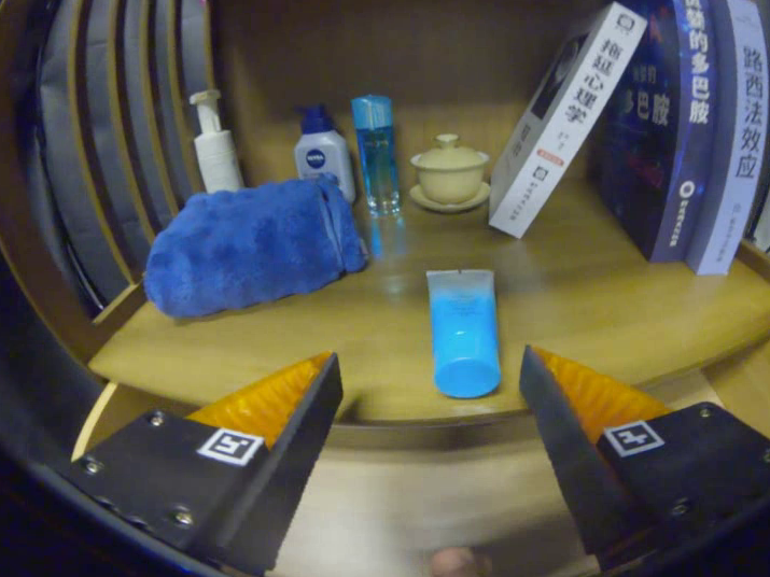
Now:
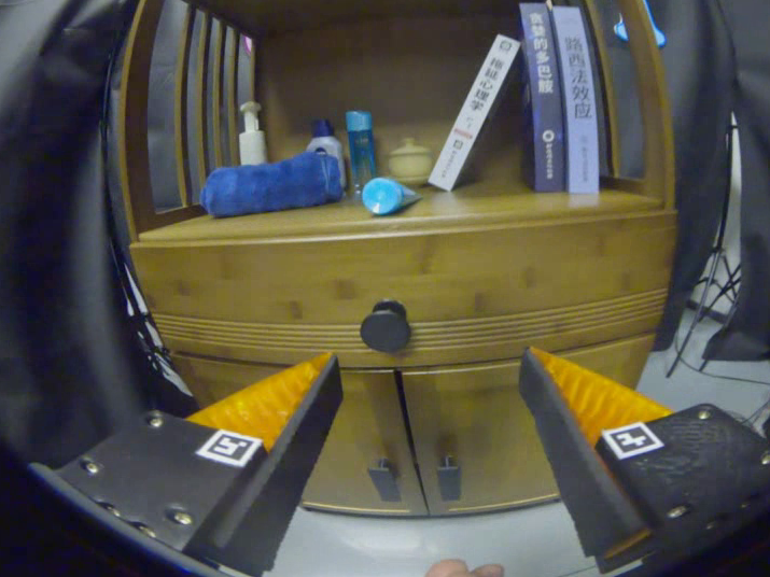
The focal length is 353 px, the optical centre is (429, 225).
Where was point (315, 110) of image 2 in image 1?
[302, 89]
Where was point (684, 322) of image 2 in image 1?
hidden
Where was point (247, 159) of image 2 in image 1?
[211, 178]
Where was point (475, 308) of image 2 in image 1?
hidden
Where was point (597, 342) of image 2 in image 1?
hidden
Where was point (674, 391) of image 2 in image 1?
hidden
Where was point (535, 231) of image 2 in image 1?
[680, 389]
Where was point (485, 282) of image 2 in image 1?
hidden
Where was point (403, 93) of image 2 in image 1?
[434, 61]
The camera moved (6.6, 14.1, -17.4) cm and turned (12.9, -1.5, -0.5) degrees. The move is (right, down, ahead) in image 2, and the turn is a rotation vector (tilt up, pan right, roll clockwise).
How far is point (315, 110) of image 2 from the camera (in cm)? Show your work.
Match in image 1: (302, 89)
Lens distortion: too large to triangulate
Depth ≈ 60.3 cm
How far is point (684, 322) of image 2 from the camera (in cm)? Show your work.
Match in image 1: hidden, so can't triangulate
Depth ≈ 89.4 cm
